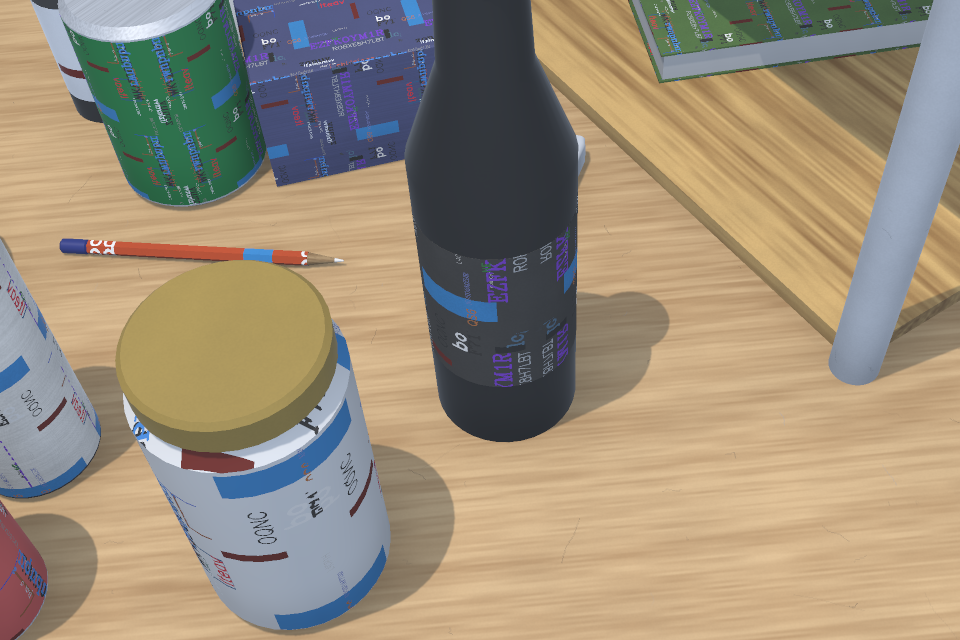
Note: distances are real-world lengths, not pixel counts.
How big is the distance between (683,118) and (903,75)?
0.391 feet

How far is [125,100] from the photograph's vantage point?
0.53 metres

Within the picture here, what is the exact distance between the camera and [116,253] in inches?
22.34

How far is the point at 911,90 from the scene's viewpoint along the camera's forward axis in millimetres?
387

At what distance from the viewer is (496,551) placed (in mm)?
460

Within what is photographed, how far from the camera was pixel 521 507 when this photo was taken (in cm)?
47.2

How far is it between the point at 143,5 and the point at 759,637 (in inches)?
14.45

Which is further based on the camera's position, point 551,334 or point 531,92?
point 551,334

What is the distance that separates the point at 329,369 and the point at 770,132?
318 mm

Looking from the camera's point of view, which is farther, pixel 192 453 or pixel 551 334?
pixel 551 334

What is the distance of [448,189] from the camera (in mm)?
384

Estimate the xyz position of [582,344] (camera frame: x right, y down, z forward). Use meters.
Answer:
(0.046, 0.011, 0.522)

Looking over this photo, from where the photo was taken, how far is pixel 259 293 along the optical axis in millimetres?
368

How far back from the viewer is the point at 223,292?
0.37m

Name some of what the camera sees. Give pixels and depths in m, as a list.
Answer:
- can (170,94): 0.531 m
- pencil (192,252): 0.562 m

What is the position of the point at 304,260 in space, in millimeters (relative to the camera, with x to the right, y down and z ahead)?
(-83, -28, 556)

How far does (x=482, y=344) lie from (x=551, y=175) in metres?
0.08

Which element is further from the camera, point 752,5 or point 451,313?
point 752,5
